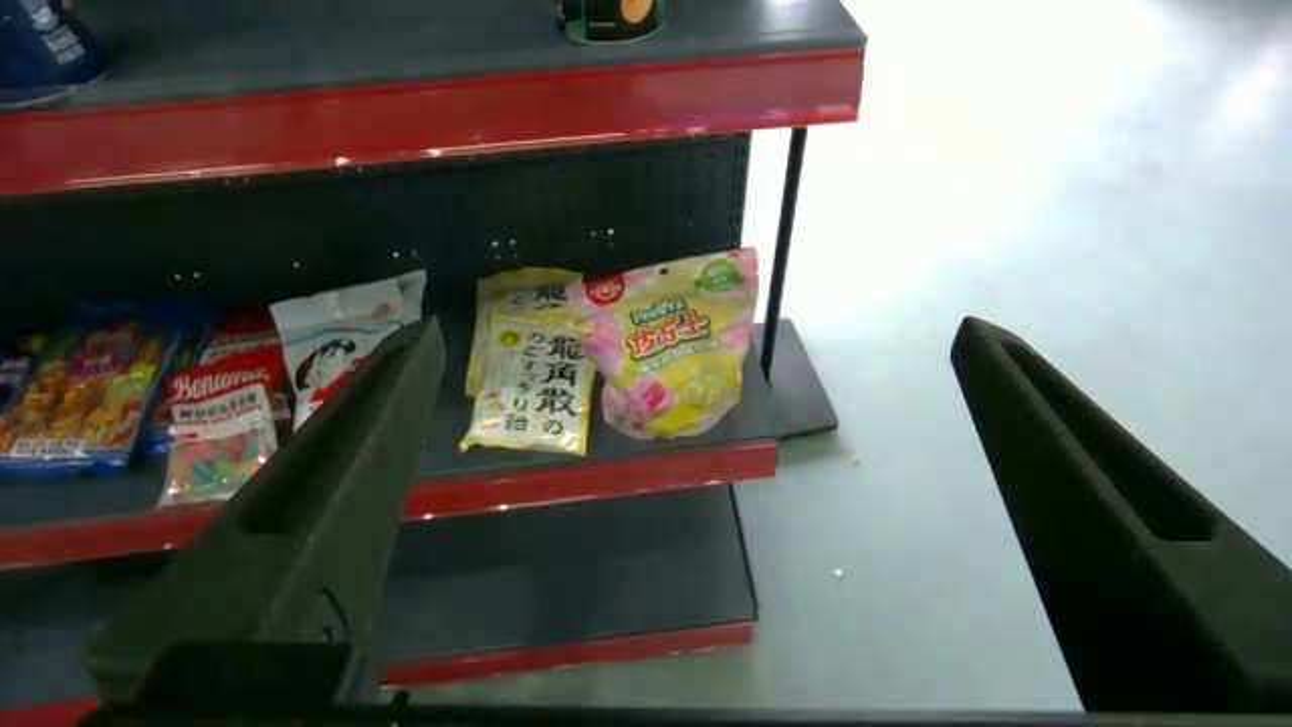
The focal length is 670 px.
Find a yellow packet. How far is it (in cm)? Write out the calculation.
Location: (667, 314)
Edge pixels: (598, 366), (750, 334)
Size in the image = sqrt((750 - 598)^2 + (366 - 334)^2) = 155 px
Real size ≈ 14.9 cm
Distance from the camera = focal length * real size / size in the image = 670 * 14.9 / 155 = 64.4 cm
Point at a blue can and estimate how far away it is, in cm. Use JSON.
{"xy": [51, 53], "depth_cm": 33.7}
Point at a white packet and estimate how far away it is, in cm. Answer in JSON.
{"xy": [334, 324], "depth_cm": 74.7}
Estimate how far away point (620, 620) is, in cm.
97.9
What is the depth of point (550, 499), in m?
0.70
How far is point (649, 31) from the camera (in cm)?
37.3
